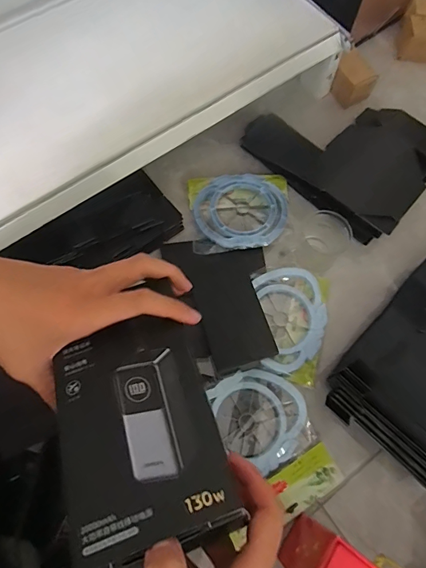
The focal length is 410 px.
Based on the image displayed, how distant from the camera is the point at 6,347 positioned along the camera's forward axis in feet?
0.975

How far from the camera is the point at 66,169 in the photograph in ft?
1.902

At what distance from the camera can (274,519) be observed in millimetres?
264

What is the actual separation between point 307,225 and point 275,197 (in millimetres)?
81

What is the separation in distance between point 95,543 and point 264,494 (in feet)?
0.351

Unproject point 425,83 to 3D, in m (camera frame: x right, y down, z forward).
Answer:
(0.477, -0.449, 0.875)

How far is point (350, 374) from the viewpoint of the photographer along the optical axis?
21.85 inches

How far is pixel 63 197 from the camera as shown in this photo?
578 mm

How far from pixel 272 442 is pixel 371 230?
0.386 metres

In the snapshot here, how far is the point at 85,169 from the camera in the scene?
57.9 cm

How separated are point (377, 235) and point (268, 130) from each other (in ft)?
0.938

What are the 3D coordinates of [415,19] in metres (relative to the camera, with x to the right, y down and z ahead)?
(0.430, -0.560, 0.820)

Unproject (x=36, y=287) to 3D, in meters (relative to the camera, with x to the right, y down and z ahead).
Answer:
(-0.130, 0.002, 0.302)

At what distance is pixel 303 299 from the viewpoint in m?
0.677

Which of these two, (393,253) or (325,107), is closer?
(393,253)

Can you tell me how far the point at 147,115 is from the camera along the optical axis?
0.615m

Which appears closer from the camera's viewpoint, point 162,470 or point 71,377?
point 162,470

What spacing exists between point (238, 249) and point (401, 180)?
321mm

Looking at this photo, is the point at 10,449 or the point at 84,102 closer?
the point at 10,449

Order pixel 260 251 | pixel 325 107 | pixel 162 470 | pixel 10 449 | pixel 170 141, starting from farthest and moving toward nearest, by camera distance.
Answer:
pixel 325 107, pixel 260 251, pixel 170 141, pixel 10 449, pixel 162 470

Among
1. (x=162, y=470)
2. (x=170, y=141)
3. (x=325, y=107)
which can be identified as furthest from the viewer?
(x=325, y=107)

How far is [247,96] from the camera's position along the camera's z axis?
654 mm

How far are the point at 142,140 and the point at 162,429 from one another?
1.507 feet
